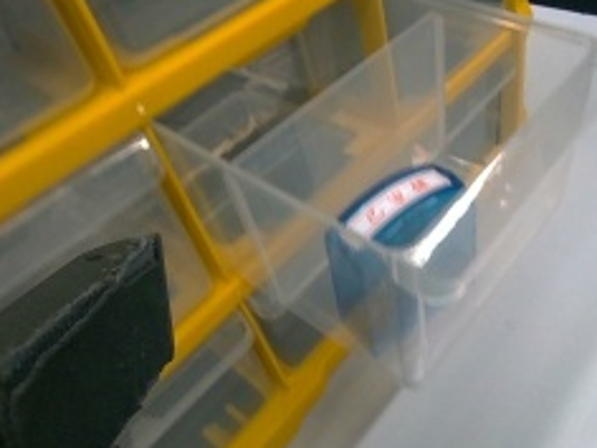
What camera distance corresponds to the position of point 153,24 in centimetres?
18.0

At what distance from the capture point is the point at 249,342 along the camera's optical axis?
0.253 meters

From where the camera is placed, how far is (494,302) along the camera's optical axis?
34.0 cm

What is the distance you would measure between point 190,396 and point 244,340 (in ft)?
0.103

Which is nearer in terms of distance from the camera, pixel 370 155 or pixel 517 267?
pixel 370 155

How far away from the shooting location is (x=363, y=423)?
31.0 cm

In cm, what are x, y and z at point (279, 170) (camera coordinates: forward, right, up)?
(19.1, -0.6, 1.8)

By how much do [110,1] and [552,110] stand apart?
0.442 ft

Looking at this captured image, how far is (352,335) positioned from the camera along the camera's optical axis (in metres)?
0.194

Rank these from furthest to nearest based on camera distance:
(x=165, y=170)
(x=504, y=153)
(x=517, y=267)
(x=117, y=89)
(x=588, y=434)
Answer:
(x=517, y=267) > (x=588, y=434) > (x=165, y=170) > (x=117, y=89) > (x=504, y=153)

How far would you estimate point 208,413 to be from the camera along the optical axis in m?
0.278

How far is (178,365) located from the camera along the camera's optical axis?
233mm

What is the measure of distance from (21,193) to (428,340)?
127 mm

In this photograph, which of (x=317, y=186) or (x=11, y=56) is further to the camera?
(x=317, y=186)

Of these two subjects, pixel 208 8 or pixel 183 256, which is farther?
pixel 183 256

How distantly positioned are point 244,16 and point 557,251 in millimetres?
266

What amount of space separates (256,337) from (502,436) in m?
0.142

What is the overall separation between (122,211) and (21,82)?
0.165ft

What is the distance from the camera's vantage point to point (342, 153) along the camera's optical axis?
20.8 centimetres

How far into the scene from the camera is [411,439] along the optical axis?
0.297m

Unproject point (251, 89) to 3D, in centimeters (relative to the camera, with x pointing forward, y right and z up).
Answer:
(22.2, -1.7, 5.3)

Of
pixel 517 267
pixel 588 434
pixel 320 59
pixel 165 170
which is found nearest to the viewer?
pixel 165 170

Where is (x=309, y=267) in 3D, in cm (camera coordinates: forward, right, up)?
(17.5, 0.4, -1.4)
